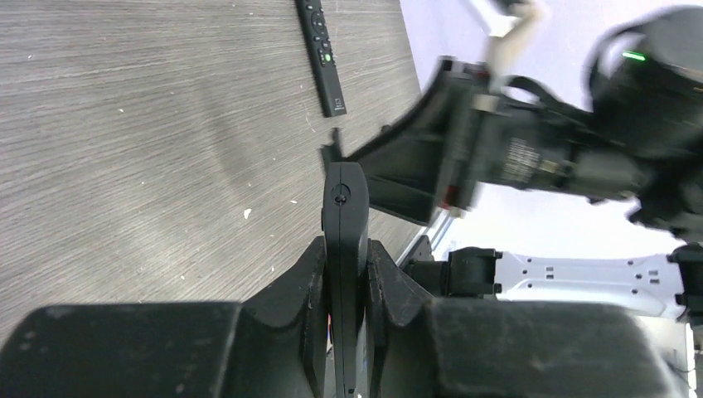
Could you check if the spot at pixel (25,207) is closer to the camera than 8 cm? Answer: nope
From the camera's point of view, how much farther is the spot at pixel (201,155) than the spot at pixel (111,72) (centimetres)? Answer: Around 5 cm, I think.
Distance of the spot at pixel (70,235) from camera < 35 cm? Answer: yep
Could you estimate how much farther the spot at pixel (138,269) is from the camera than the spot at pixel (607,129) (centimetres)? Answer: Something like 4 cm.
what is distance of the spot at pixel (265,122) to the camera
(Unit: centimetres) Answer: Close to 37 cm.
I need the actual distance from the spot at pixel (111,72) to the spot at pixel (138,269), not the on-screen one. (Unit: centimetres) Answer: It comes to 14 cm.
